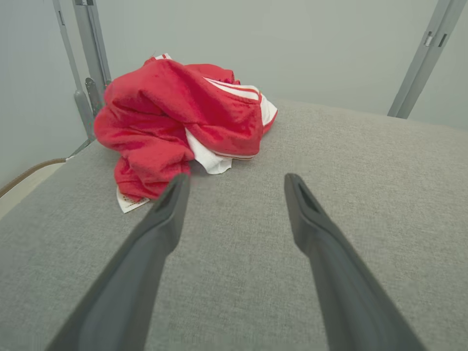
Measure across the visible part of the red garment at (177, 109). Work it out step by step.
Real size: about 12.2 cm
Endpoints: (156, 57), (200, 164)
Size in pixels = sqrt((200 - 156)^2 + (164 - 57)^2) = 116 px
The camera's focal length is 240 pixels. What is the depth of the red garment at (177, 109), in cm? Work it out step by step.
Depth = focal length * real size / size in pixels = 240 * 12.2 / 116 = 25.2 cm
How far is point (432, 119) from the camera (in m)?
0.748
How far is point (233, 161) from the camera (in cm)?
28.7
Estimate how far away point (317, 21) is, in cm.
64.6
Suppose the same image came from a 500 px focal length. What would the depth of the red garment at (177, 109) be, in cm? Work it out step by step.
Depth = focal length * real size / size in pixels = 500 * 12.2 / 116 = 52.6 cm
